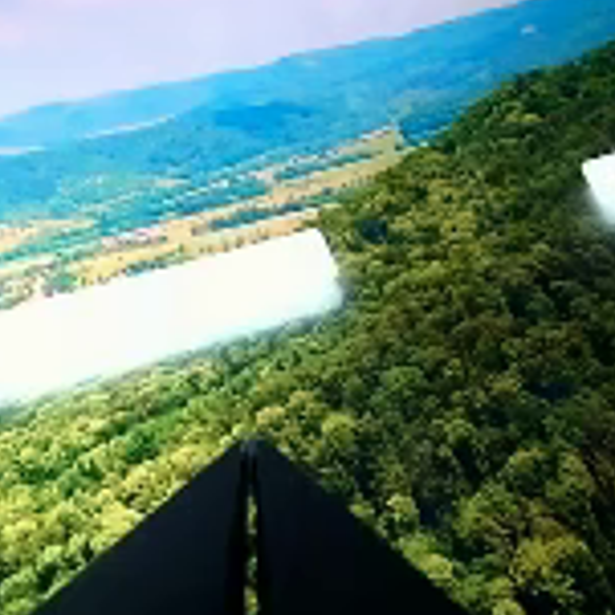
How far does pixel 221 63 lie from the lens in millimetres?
582

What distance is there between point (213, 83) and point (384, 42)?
0.383 feet

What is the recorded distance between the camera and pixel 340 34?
0.612m

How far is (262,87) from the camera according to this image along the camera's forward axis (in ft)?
1.906

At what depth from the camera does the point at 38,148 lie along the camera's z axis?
0.529 metres

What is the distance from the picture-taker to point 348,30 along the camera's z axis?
24.21 inches

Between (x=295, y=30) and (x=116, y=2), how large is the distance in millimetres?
110

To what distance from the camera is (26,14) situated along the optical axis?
0.555m

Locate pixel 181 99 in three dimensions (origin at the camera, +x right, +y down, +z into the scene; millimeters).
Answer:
(-73, -120, 565)

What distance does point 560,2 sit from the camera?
2.183 feet

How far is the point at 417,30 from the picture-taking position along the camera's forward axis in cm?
62.7

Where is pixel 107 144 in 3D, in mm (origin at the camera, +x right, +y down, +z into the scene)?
(-111, -91, 540)

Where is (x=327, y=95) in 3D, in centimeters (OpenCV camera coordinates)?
(1.2, -12.6, 58.9)

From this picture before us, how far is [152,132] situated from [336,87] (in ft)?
0.385

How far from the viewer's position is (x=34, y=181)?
52.0 cm
